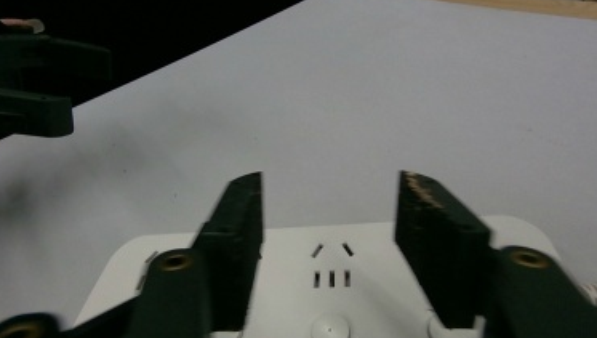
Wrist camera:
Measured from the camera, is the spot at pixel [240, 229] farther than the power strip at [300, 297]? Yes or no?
No.
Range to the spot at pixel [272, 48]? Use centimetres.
It's about 40.7 centimetres away.
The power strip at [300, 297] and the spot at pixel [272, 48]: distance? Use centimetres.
It comes to 33.0 centimetres.
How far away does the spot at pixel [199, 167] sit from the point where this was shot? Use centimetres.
26.6 centimetres or so.
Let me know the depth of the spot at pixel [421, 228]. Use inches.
Depth: 3.1 inches.
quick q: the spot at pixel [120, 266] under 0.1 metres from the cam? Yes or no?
No.
